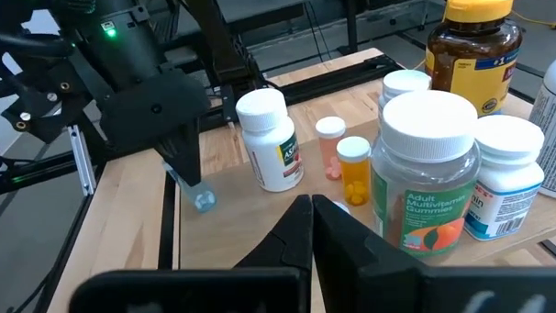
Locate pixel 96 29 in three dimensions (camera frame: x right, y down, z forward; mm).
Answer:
(-119, -83, 196)

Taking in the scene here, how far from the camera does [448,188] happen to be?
0.523 ft

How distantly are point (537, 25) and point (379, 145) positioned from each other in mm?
3461

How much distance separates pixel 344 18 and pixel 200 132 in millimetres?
3309

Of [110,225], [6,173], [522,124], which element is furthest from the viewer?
[6,173]

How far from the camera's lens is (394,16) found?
3.442 m

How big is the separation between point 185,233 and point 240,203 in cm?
5.9

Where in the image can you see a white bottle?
[272,140]

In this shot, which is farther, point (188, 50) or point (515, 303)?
point (188, 50)

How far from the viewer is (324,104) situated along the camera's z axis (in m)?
0.689

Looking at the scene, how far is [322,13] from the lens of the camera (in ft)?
11.125

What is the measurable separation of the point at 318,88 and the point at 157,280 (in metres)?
0.728

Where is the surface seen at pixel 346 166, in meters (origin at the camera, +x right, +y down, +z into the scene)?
(0.056, 0.008, 0.239)

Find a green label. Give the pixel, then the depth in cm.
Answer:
(437, 214), 17.0 cm

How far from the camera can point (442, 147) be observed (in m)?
0.150

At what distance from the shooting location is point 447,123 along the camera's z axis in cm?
15.3

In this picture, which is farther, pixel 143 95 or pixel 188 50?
pixel 188 50

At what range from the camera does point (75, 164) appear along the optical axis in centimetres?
70.4

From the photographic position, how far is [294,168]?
0.945 ft
